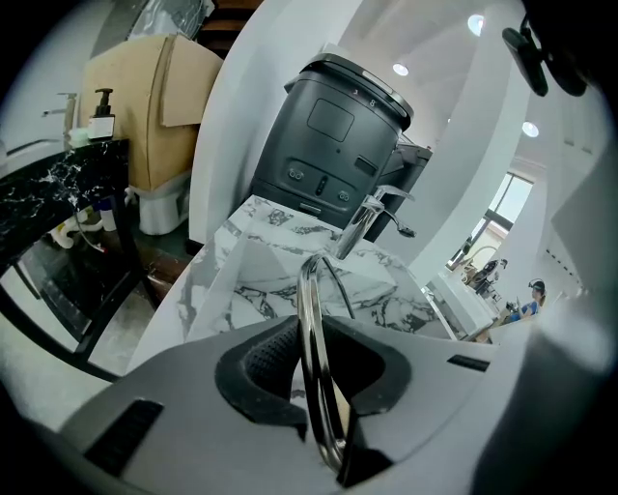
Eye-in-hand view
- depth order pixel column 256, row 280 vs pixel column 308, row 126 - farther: pixel column 308, row 126
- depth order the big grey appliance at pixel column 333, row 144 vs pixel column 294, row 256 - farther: big grey appliance at pixel column 333, row 144
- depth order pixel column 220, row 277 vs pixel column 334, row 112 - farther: pixel column 334, row 112
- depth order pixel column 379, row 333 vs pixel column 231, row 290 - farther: pixel column 231, row 290
